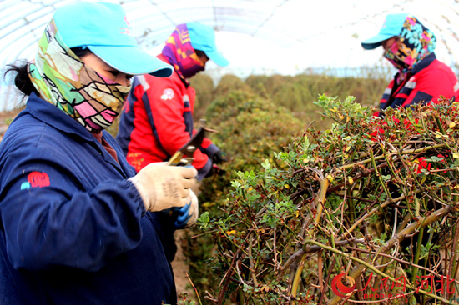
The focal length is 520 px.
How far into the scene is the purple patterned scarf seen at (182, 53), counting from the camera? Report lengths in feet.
Approx. 8.1 feet.
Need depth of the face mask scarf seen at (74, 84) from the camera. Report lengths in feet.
Approx. 4.4 feet.
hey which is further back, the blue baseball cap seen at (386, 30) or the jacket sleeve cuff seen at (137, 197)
The blue baseball cap.
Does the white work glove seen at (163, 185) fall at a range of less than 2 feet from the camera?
No.
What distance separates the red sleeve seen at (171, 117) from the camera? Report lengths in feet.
Approx. 7.5 feet.
